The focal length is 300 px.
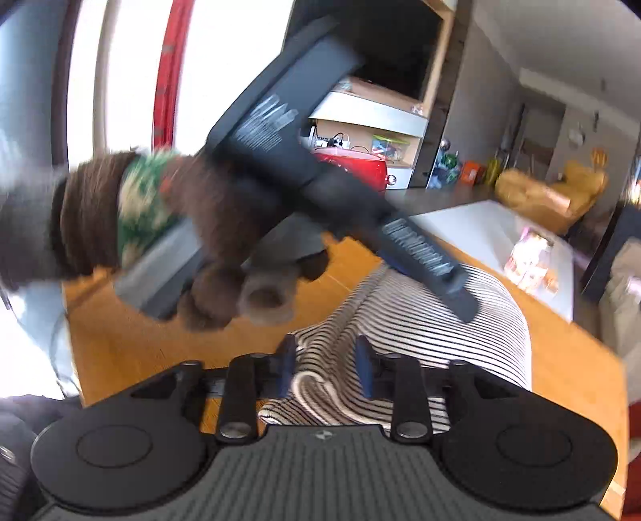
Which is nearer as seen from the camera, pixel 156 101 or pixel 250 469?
pixel 250 469

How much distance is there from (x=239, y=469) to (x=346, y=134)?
2.609 meters

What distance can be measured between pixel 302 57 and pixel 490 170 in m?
6.015

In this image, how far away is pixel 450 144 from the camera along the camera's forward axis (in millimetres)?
3103

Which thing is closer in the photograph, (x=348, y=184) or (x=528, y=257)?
(x=348, y=184)

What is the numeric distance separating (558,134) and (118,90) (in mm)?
6689

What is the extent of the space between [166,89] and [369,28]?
146.3 centimetres

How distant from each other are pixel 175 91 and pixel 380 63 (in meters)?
1.519

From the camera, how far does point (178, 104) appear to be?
130.1 cm

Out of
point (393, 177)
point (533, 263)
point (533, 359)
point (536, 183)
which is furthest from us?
point (393, 177)

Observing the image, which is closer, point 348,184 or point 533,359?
point 348,184

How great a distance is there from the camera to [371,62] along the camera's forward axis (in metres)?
1.836

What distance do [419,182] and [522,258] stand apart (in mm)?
2549

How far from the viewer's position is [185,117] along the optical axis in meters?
1.343

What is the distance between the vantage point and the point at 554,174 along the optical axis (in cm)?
423.4

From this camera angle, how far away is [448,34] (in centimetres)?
200.6

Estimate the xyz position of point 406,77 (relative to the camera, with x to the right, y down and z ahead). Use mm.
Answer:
(702, -1674, 2118)

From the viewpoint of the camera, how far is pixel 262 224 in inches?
6.14

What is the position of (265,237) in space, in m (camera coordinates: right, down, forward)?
(-0.033, -0.019, 0.166)

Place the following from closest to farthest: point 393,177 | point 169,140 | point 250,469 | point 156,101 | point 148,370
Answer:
point 250,469, point 148,370, point 156,101, point 169,140, point 393,177

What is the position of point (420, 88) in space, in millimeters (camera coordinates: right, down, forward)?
(885, -1696, 2298)

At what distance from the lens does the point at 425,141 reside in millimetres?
2681

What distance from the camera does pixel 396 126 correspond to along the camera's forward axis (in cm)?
229.2
